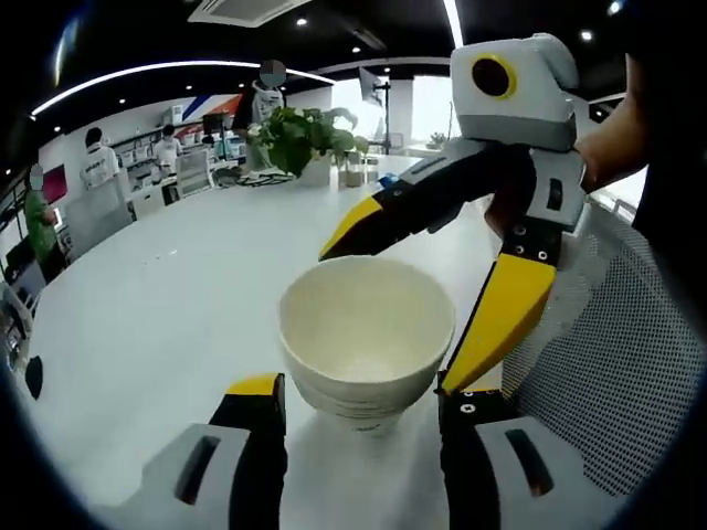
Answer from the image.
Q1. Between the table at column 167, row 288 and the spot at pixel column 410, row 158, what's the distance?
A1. distance from the table at column 167, row 288 to the spot at pixel column 410, row 158 is roughly 1762 mm

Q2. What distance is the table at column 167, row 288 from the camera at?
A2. The distance between the camera and the table at column 167, row 288 comes out to 278 mm.

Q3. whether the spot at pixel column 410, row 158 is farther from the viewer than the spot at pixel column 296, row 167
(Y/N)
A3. Y

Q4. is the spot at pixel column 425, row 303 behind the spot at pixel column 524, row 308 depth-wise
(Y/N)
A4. Y

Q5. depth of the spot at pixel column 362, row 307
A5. The camera is separated from the spot at pixel column 362, row 307 by 115 mm.

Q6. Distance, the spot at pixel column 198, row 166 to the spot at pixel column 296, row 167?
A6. The 3D distance between the spot at pixel column 198, row 166 and the spot at pixel column 296, row 167 comes to 2533 mm.

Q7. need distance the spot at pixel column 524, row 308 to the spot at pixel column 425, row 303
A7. Measured point to point, the spot at pixel column 524, row 308 and the spot at pixel column 425, row 303 are 50 mm apart.

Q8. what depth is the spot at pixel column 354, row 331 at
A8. Relative to the camera, the spot at pixel column 354, row 331 sits at a depth of 112 mm.

